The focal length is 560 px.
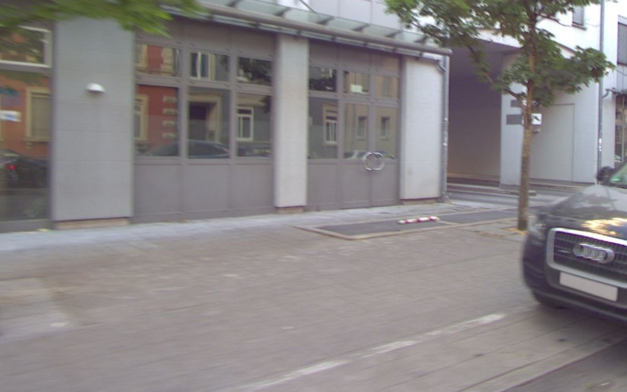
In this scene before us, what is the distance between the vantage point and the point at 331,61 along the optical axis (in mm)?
11660

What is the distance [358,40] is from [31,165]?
6607 mm

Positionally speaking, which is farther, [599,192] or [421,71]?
[421,71]

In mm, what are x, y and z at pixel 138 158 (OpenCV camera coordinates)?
(-2881, -609, 9679)

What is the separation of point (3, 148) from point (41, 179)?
1647 mm

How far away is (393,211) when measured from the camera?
11.3 m

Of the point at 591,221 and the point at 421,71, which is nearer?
the point at 591,221

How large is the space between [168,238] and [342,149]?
4.94 metres

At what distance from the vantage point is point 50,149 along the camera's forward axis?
29.3ft

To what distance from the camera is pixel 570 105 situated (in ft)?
62.1

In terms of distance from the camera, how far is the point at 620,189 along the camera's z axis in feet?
15.1

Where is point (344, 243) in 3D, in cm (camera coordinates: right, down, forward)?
(44, 63, 773)

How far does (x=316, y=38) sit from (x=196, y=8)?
7.02m

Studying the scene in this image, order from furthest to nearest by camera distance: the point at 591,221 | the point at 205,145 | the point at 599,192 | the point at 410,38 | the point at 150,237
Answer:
the point at 410,38 → the point at 205,145 → the point at 150,237 → the point at 599,192 → the point at 591,221

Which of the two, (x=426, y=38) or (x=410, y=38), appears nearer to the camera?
(x=426, y=38)

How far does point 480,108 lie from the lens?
22390 millimetres

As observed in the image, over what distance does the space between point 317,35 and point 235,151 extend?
9.09 ft

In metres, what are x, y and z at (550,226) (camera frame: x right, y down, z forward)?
(1.94, 0.25, 4.39)

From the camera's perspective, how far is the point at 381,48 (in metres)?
12.4

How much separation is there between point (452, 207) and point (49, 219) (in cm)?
772

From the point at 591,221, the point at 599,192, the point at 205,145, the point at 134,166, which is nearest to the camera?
the point at 591,221

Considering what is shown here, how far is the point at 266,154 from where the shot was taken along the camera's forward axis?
1101 cm

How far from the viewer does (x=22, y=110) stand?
10.7 m
